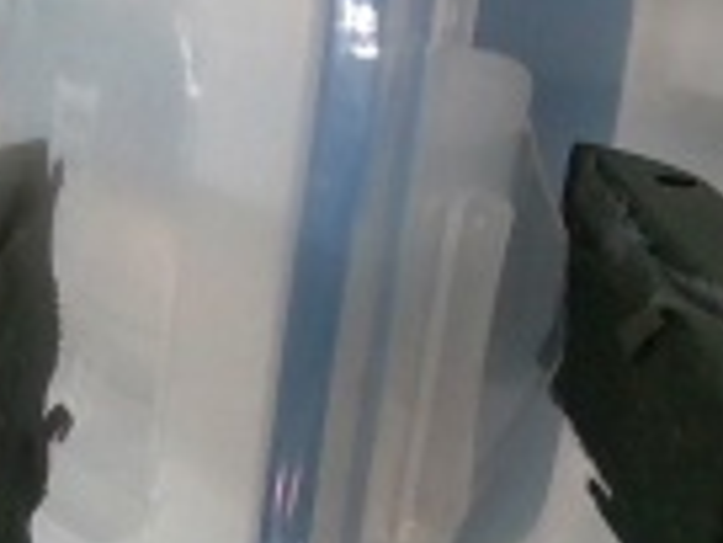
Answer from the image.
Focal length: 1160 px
pixel [295, 77] distance from viewpoint (inches)	3
pixel of the container	[130, 82]
